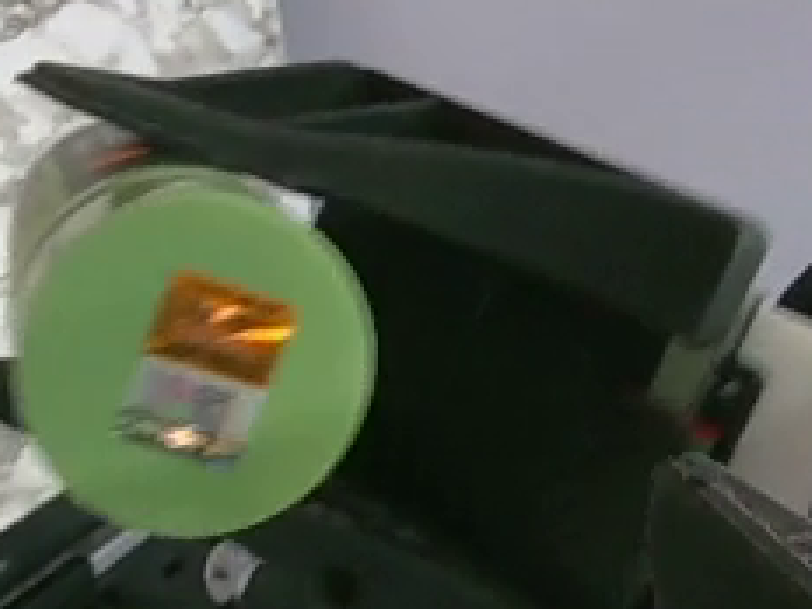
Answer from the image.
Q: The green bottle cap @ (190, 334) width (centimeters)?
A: about 4.9 cm
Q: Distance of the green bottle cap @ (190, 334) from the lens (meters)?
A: about 0.188 m
